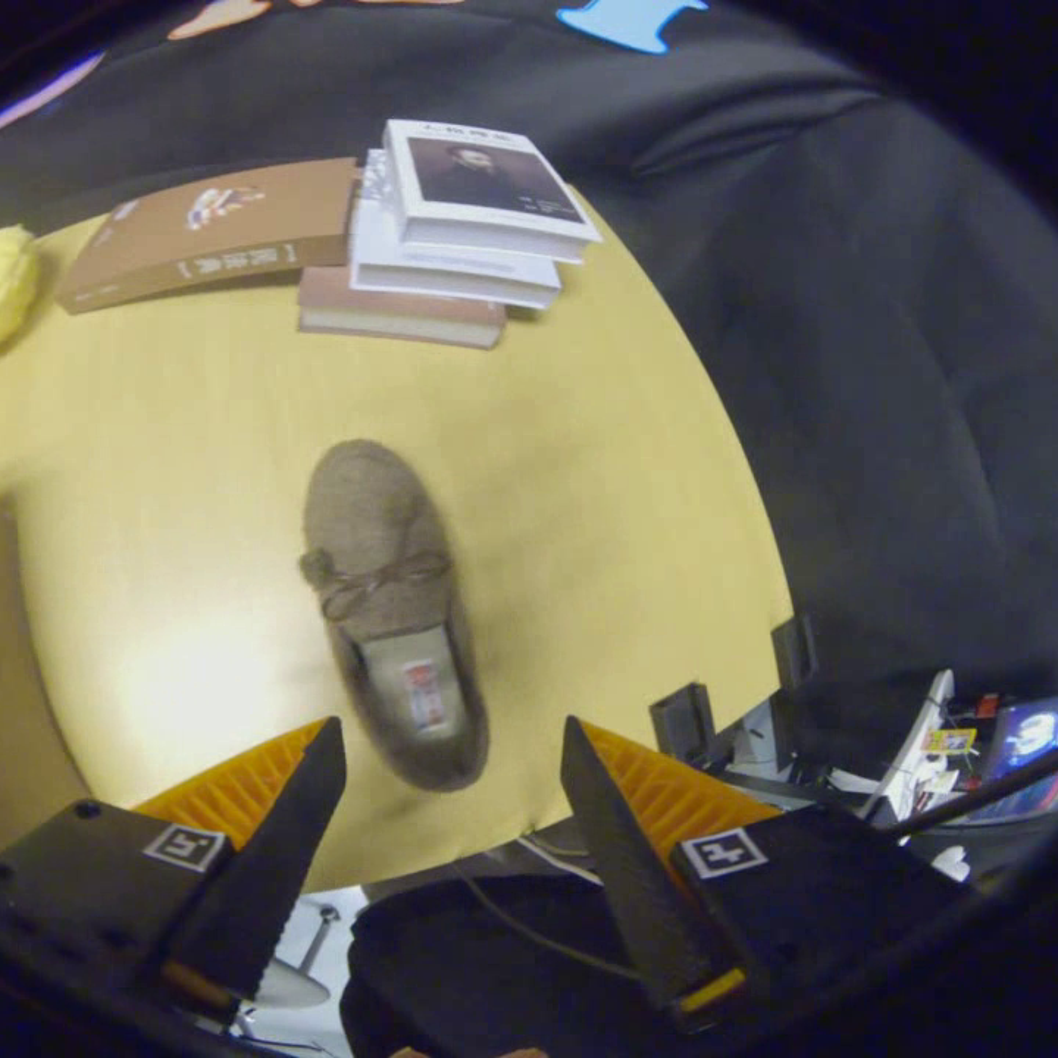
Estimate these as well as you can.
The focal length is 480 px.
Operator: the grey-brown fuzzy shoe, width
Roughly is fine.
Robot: approx. 0.07 meters
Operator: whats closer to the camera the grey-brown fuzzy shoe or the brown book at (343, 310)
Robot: the grey-brown fuzzy shoe
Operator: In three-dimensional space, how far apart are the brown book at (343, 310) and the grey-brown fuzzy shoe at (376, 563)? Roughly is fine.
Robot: approx. 0.23 meters
